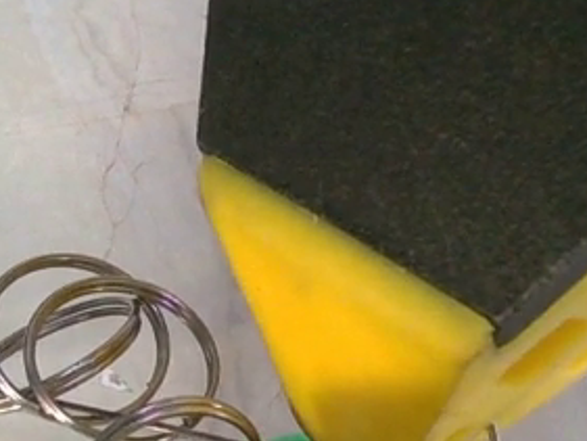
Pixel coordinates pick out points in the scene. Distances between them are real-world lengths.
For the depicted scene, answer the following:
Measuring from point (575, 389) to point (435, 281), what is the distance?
34.0 centimetres

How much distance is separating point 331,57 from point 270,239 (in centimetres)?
1.7

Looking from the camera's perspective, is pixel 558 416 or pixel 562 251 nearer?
pixel 562 251

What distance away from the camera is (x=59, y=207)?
9.87 inches

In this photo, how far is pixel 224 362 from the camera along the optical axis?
0.888 ft

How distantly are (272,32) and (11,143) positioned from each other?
0.192 meters

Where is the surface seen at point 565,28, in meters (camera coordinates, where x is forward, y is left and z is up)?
(0.057, -0.019, 0.013)

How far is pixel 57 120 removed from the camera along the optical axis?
0.257m

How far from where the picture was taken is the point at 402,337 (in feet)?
0.213

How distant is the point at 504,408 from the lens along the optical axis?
0.084m

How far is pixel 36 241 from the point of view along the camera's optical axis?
244mm

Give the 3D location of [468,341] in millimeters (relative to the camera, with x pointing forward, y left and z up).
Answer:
(61, -13, -9)

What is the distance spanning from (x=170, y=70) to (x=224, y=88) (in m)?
0.215

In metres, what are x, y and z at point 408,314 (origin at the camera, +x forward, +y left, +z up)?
(0.064, -0.009, -0.007)

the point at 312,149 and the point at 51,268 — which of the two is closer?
the point at 312,149

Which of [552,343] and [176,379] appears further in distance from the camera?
[176,379]

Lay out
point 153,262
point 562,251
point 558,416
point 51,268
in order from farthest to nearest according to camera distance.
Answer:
point 558,416, point 153,262, point 51,268, point 562,251

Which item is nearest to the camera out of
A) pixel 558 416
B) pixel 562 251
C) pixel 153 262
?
pixel 562 251

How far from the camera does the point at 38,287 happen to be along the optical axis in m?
0.241

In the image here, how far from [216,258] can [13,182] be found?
7.0 cm

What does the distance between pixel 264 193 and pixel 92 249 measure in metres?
0.189

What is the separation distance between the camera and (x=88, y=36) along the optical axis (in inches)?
10.65

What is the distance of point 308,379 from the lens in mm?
82
